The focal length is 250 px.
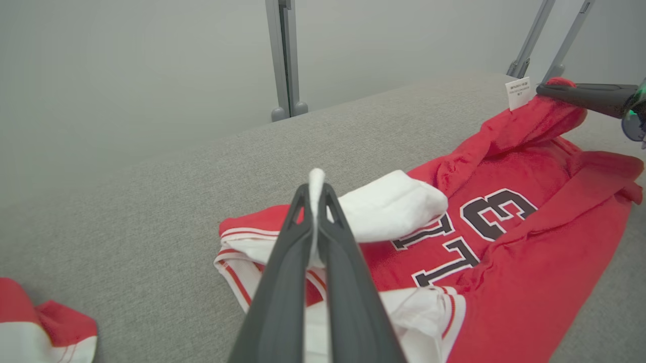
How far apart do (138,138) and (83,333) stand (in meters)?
0.50

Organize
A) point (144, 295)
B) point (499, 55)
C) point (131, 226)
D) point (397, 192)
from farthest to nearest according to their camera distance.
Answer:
point (499, 55) → point (131, 226) → point (144, 295) → point (397, 192)

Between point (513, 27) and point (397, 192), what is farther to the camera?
point (513, 27)

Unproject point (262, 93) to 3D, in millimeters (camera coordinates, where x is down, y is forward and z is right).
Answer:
(-207, 620, -156)

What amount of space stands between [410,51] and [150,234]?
81.2 cm

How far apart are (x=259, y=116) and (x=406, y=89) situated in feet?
1.23

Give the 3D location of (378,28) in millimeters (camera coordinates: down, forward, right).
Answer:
(-398, 665, 149)

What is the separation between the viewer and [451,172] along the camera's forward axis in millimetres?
242

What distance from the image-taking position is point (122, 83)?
47.2 cm

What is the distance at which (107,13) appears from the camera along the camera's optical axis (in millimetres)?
401

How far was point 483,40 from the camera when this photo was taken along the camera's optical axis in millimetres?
878

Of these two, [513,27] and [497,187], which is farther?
[513,27]

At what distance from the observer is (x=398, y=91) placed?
488 mm

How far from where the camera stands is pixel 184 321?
170 mm

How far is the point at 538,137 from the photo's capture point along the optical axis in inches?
11.11

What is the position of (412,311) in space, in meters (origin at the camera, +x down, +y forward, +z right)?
(0.080, 0.143, 0.052)

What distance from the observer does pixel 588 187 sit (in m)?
0.24

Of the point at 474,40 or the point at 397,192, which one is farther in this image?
the point at 474,40

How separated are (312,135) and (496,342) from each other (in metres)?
0.28

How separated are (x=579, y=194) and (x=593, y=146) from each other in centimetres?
17.0

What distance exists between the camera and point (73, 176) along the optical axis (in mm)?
524

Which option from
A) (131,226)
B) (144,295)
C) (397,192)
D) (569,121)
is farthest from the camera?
(569,121)

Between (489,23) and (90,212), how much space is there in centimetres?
116.4
